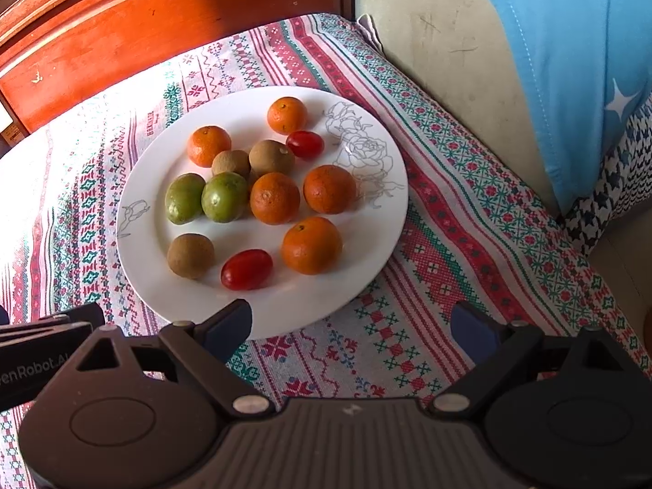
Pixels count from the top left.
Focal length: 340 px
Prompt: Turn the image a quarter turn anticlockwise: which of the cherry tomato at pixel (247, 270) or the green fruit at pixel (184, 194) is then nearer the right-hand edge? Return JSON.
Response: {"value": "the cherry tomato"}

Prompt: In a horizontally flipped copy of this photo, which side would the orange at pixel (313, 243) be on compared with the green fruit at pixel (184, 194), left or right? Return JSON.
Response: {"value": "left"}

Prompt: Counting the green fruit at pixel (184, 194) and the orange at pixel (313, 243), how many lie further right in the image than the orange at pixel (313, 243): none or one? Return JSON.
Response: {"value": "none"}

Prompt: Scrolling through this picture from its lower end, which of the cherry tomato at pixel (247, 270) or the green fruit at pixel (184, 194) do you come across first? Return JSON.
Response: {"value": "the cherry tomato"}

